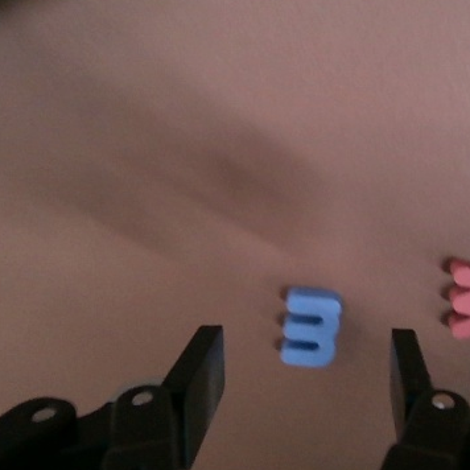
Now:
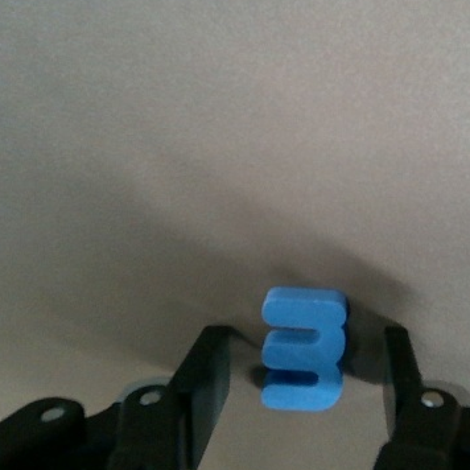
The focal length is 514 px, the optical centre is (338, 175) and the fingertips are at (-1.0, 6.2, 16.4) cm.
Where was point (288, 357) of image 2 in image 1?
[301, 332]
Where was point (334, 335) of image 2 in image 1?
[332, 321]
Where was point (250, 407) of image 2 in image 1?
[271, 363]
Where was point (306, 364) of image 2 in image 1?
[312, 337]
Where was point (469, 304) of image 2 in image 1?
[417, 303]
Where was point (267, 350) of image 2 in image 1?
[287, 328]
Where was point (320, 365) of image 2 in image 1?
[321, 338]
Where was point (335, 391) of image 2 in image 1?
[329, 354]
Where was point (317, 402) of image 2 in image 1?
[316, 360]
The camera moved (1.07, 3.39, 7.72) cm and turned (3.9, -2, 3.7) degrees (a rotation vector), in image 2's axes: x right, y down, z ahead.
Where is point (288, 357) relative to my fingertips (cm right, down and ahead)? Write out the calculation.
Match in image 1: (301, 332)
Lens distortion: small
Corrected for the turn = (301, 332) rotated by (-3.9, 2, -3.7) degrees = (330, 372)
Shift in x = 330 - 288 = 42 px
Pixels from centre = 330 - 338 = -8 px
Depth = (focal length * move right - pixels from centre * move ahead) / shift = (514 * 1.07 - (-8) * 7.72) / 42 = (549.98 - (-61.76)) / 42 = 611.74 / 42 = 14.6 cm
Right of the camera = (x - centre x) * depth / focal length = (288 - 338) * 14.6 / 514 = -1.4 cm
Down from the camera = (y - centre y) * depth / focal length = (357 - 175) * 14.6 / 514 = 5.2 cm
From the fingertips = (right, down, depth) - fingertips = (-1.4, 5.2, 14.6) - (-1.0, 6.2, 16.4) = (-0.4, -1.0, -1.8) cm
Between the fingers? maybe
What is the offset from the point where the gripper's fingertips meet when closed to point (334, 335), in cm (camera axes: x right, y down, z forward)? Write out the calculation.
Match in image 1: (332, 321)
Lens distortion: small
Corrected for the turn = (332, 321) rotated by (-3.9, 2, -3.7) degrees = (361, 359)
Shift in x = 361 - 334 = 27 px
Pixels from centre = 361 - 338 = 23 px
Depth = (focal length * move right - pixels from centre * move ahead) / shift = (514 * 1.07 - 23 * 7.72) / 27 = (549.98 - 177.56) / 27 = 372.42 / 27 = 13.8 cm
Right of the camera = (x - centre x) * depth / focal length = (334 - 338) * 13.8 / 514 = -0.1 cm
Down from the camera = (y - centre y) * depth / focal length = (335 - 175) * 13.8 / 514 = 4.3 cm
From the fingertips = (right, down, depth) - fingertips = (-0.1, 4.3, 13.8) - (-1.0, 6.2, 16.4) = (0.9, -1.9, -2.6) cm
Between the fingers? no
